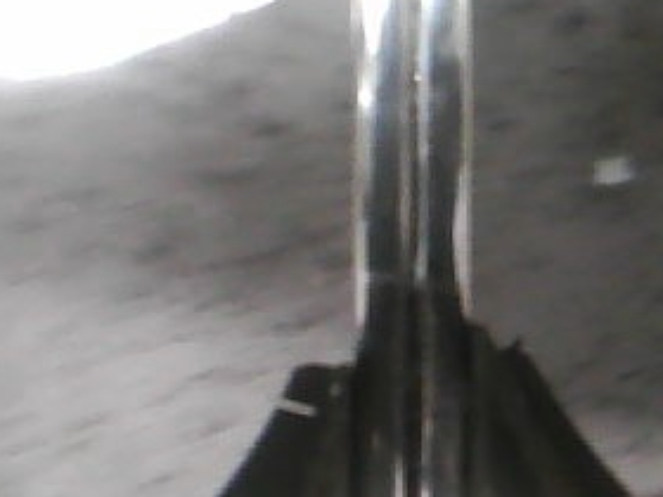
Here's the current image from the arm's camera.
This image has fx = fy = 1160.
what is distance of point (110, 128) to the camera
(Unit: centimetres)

13.5 centimetres

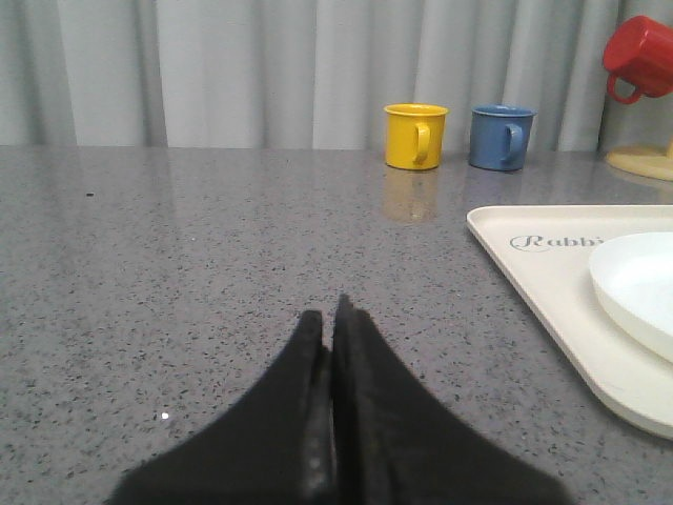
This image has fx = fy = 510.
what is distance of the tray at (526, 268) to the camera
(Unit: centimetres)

36.3 centimetres

